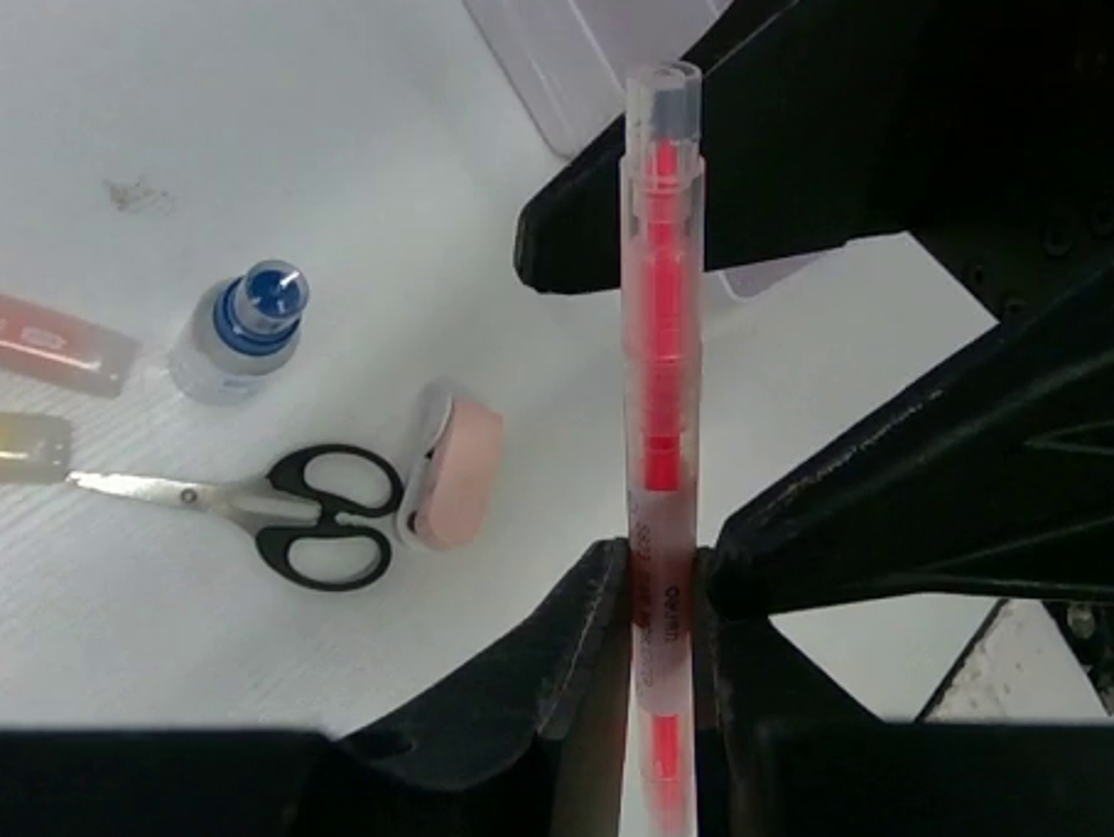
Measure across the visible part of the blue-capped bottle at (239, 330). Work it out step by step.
True size ≈ 3.1 cm
Edge pixels: (204, 295), (279, 370)
Apparent size = √((279 - 204)² + (370 - 295)²) = 106 px
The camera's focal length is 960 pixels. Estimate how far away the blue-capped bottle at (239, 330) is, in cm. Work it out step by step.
Depth = focal length · true size / apparent size = 960 · 3.1 / 106 = 28.1 cm
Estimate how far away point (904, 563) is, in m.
0.105
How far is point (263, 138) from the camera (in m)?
0.381
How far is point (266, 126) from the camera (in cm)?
38.1
